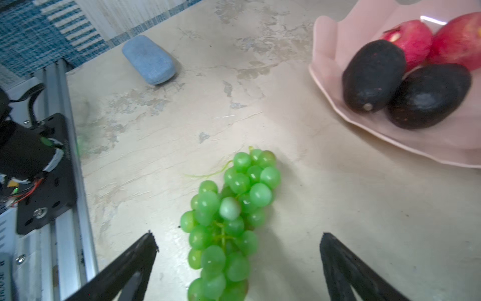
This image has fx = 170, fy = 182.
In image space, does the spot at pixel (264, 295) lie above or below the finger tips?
In the 2D image, the spot at pixel (264, 295) is below the finger tips.
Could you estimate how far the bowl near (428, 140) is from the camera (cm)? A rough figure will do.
Roughly 17 cm.
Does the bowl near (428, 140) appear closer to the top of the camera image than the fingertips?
Yes.
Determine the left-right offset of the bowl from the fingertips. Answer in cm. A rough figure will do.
My estimate is 20 cm to the right.
